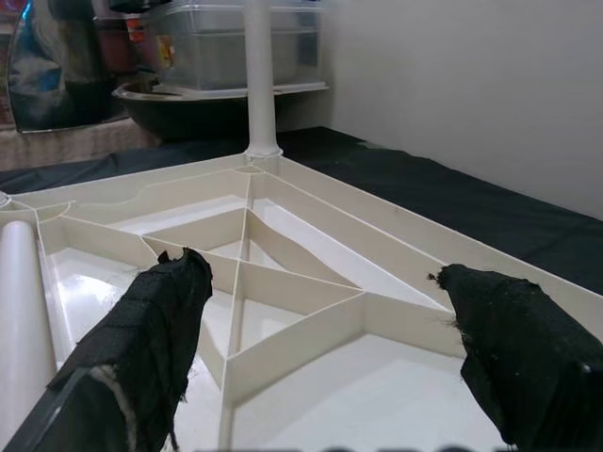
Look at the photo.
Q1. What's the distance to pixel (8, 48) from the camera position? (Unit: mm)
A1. 760

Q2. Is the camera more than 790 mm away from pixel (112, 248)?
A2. Nope.

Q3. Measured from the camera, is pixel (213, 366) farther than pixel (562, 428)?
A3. Yep.

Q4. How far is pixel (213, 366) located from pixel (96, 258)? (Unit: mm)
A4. 187

